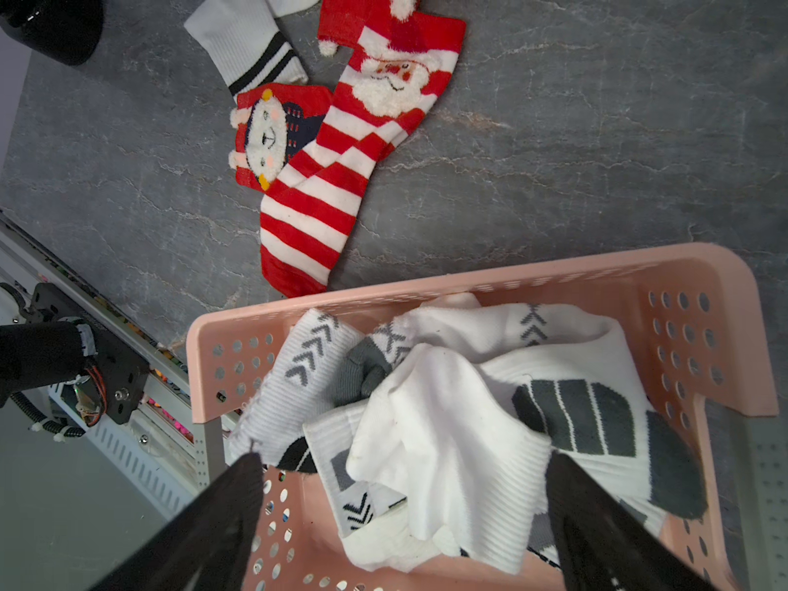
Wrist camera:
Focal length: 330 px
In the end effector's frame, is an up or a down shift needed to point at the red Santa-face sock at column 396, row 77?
up

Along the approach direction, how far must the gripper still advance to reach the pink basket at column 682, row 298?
about 3 in

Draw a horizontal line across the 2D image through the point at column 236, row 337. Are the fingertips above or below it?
below

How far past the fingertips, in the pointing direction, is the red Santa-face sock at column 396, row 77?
about 9 in

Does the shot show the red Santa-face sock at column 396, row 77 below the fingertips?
no

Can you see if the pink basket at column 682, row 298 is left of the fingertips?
no

